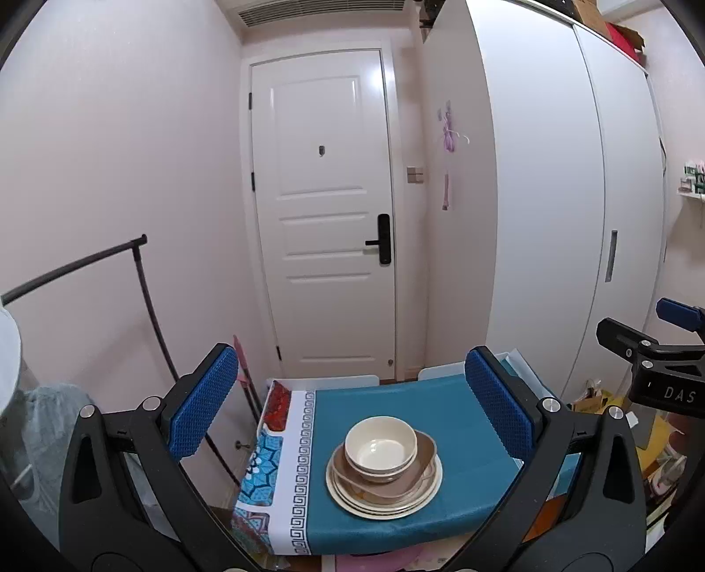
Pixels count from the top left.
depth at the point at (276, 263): 1.48m.
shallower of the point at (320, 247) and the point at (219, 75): The point at (219, 75).
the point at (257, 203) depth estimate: 1.37m.
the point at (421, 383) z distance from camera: 0.69m.
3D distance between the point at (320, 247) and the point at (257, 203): 0.43m.
